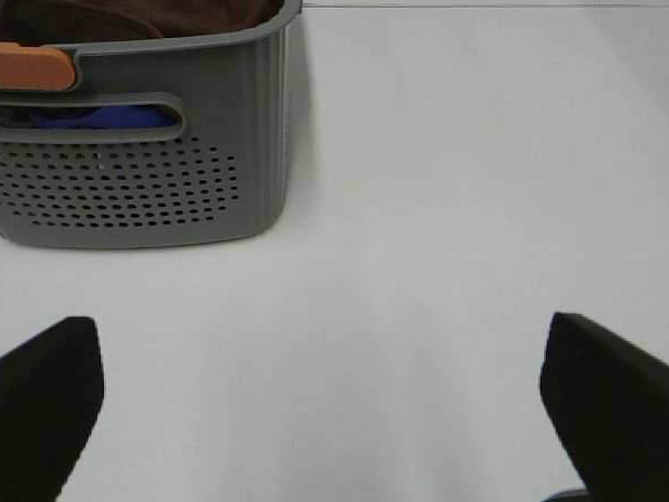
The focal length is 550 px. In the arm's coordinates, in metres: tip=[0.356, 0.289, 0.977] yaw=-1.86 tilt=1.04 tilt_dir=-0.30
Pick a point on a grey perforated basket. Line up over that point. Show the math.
Grey perforated basket: at (137, 179)
Going straight down, the gripper lands: below the picture
Error right in the picture ≈ -0.119 m
Error up in the picture ≈ 0.196 m
Picture right, in the arm's axes = (cos(yaw), sin(yaw)) = (cos(-1.86), sin(-1.86)) = (-0.285, -0.958)
Picture up, in the arm's axes = (-sin(yaw), cos(yaw)) = (0.958, -0.285)
Move = error right * picture right + error up * picture up = -0.119 * (-0.285, -0.958) + 0.196 * (0.958, -0.285) = (0.222, 0.058) m
Target = tip + move = (0.356, 0.289) + (0.222, 0.058) = (0.578, 0.347) m
Length of the move = sqrt(0.222^2 + 0.058^2) = 0.229 m
Already lined up (within 0.02 m)? 0.229 >= 0.02, so no
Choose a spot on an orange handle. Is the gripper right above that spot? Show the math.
Orange handle: at (18, 66)
Going straight down, the gripper lands: below the picture
Error right in the picture ≈ -0.155 m
Error up in the picture ≈ 0.187 m
Picture right, in the arm's axes = (cos(yaw), sin(yaw)) = (cos(-1.86), sin(-1.86)) = (-0.285, -0.958)
Picture up, in the arm's axes = (-sin(yaw), cos(yaw)) = (0.958, -0.285)
Move = error right * picture right + error up * picture up = -0.155 * (-0.285, -0.958) + 0.187 * (0.958, -0.285) = (0.223, 0.095) m
Target = tip + move = (0.356, 0.289) + (0.223, 0.095) = (0.579, 0.384) m
Length of the move = sqrt(0.223^2 + 0.095^2) = 0.242 m
Lined up (within 0.02 m)? 0.242 >= 0.02, so no
